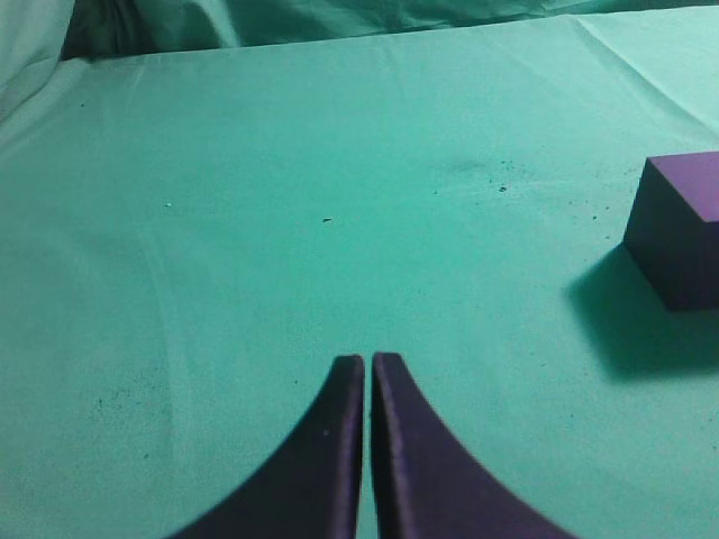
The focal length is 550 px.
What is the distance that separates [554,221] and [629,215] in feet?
0.15

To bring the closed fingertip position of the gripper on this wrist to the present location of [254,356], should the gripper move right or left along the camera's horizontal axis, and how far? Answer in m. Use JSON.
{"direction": "left", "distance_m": 0.060}

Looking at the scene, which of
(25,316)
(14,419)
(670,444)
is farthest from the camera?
(25,316)

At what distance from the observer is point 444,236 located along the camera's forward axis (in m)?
0.37

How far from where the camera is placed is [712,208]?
274mm

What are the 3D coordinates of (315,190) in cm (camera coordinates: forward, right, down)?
(42.2, -3.4, -4.7)

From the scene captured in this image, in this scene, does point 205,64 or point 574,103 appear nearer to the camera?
point 574,103

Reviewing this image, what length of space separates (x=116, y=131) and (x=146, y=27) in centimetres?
21.7

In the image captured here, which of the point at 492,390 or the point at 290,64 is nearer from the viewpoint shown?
the point at 492,390

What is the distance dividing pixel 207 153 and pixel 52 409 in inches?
9.96

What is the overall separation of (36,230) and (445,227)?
292 millimetres

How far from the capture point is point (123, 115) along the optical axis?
1.771 ft

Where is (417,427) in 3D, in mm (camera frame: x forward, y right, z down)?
(87, 9, 28)

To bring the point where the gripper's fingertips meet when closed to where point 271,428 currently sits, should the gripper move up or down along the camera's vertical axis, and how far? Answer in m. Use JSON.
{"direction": "down", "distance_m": 0.053}

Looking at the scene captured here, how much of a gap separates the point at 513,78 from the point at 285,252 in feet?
1.04

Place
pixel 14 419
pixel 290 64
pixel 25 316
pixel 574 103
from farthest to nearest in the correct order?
pixel 290 64
pixel 574 103
pixel 25 316
pixel 14 419

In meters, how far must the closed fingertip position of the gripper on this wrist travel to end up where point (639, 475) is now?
0.17

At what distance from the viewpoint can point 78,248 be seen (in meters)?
0.38

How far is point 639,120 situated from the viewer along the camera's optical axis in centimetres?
46.5

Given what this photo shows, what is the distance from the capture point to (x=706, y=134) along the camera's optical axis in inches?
17.45

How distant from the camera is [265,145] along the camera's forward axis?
48.0 centimetres

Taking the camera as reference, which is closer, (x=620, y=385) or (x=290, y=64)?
(x=620, y=385)

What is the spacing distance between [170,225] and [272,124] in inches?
6.24

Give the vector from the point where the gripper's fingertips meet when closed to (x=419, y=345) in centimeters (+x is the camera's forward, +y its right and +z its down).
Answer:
(17.7, 3.0, 1.9)

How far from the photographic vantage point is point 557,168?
41.9cm

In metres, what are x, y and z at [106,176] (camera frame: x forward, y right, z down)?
(0.454, -0.207, -0.061)

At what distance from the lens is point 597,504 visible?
22.6 centimetres
